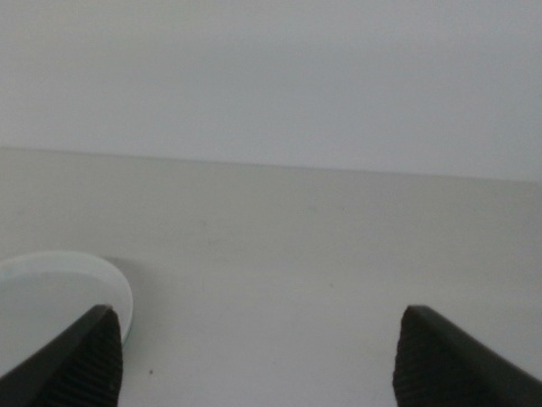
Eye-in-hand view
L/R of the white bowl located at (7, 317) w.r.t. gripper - left
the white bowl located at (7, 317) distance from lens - 0.47 m
